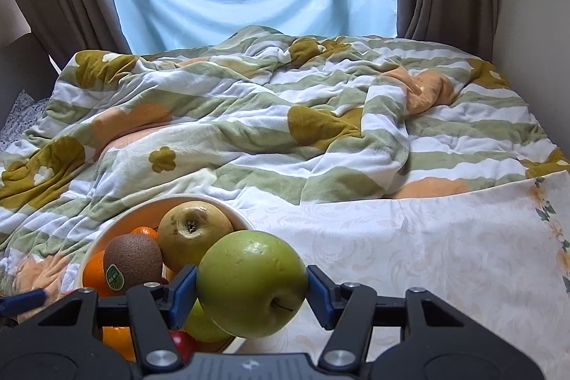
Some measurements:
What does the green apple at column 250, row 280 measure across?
about 0.046m
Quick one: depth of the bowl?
about 0.318m
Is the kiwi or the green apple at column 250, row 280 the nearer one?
the green apple
